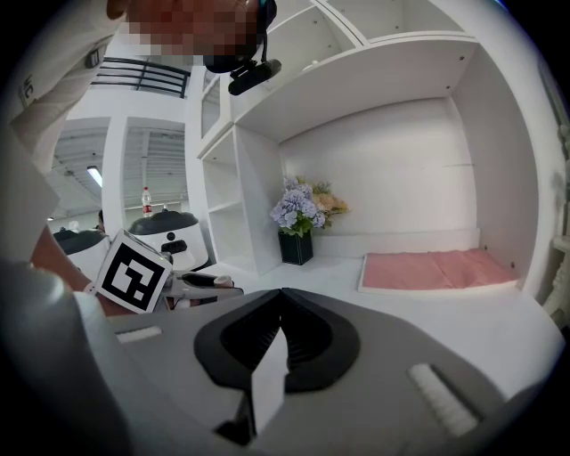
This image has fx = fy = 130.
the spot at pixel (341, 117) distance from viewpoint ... 39.5 cm
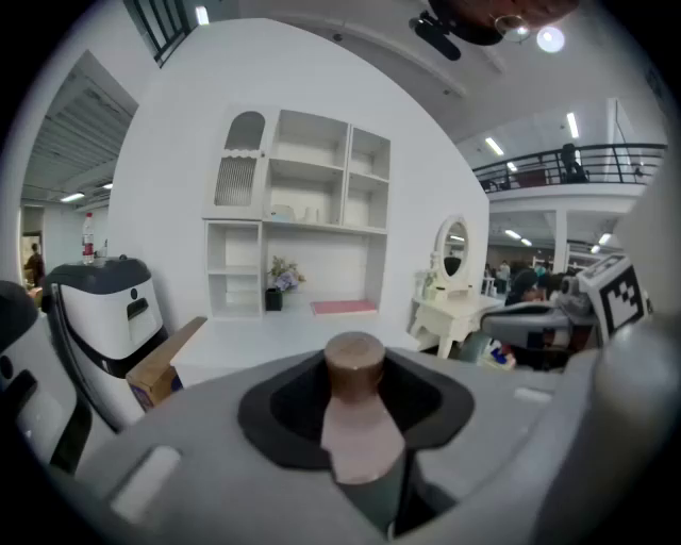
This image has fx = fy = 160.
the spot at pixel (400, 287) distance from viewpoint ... 138.4 cm
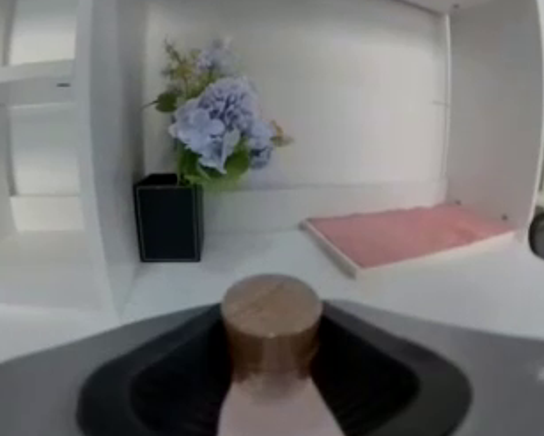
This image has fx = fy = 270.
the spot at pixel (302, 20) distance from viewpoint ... 42.7 cm
